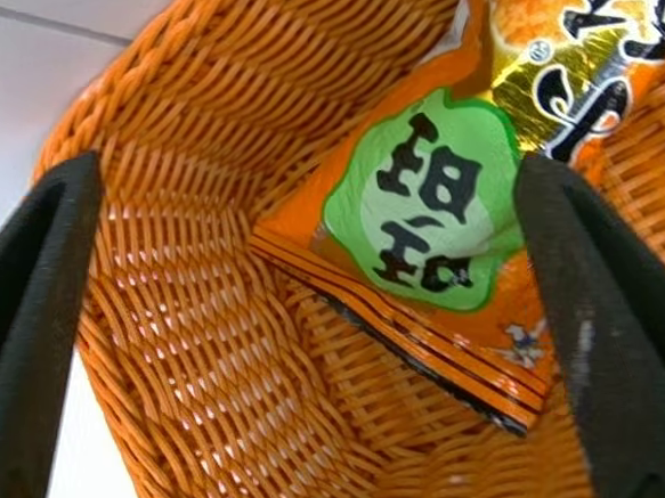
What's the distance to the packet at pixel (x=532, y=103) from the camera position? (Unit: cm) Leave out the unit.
17
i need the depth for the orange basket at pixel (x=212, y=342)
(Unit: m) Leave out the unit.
0.27
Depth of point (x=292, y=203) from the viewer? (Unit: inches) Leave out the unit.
10
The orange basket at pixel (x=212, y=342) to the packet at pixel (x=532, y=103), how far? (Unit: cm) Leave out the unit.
15
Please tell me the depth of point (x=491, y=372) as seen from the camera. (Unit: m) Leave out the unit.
0.24
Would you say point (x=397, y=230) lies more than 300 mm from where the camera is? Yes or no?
no
